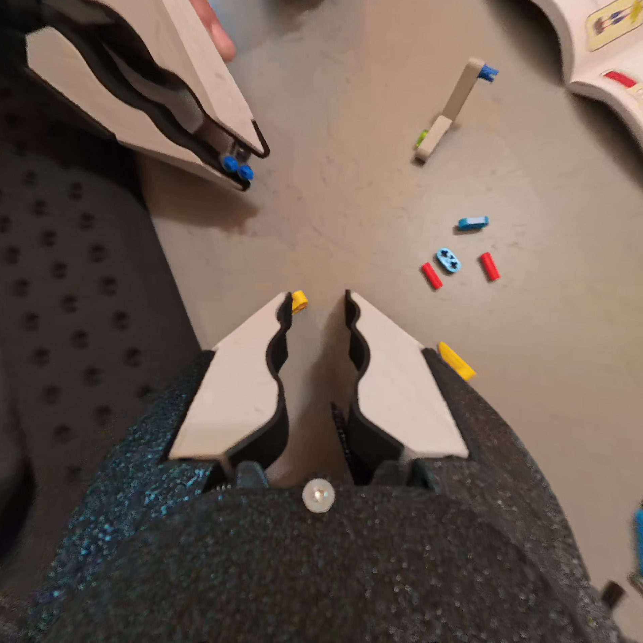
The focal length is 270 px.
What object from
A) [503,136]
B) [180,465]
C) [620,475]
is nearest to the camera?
[180,465]

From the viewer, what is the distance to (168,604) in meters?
0.039

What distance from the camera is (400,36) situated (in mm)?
175

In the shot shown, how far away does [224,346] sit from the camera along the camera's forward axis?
9.5 centimetres

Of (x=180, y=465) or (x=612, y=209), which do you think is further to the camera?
(x=612, y=209)

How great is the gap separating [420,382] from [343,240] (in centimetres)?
10.6

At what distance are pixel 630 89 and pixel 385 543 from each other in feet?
0.788

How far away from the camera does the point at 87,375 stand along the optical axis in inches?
5.63

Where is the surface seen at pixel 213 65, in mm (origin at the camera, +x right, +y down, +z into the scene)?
(-45, -107, 114)

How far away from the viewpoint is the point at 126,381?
141mm

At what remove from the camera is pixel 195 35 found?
108mm

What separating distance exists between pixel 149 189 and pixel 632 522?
12.66 inches

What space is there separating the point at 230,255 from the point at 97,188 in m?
0.085

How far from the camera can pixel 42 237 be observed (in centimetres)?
15.7

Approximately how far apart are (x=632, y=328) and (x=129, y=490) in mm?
219

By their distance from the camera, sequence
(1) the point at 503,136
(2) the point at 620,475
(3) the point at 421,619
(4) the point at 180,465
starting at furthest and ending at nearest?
(1) the point at 503,136
(2) the point at 620,475
(4) the point at 180,465
(3) the point at 421,619

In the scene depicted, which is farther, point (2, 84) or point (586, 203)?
point (2, 84)

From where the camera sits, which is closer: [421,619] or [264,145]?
[421,619]

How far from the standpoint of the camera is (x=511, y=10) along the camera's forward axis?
16.9 cm

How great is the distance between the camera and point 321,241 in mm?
163

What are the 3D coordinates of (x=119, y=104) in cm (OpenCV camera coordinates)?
(-9.3, -9.9, 12.5)

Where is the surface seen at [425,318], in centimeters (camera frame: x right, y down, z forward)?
(5.8, -0.1, 15.1)

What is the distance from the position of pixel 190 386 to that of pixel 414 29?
0.248m
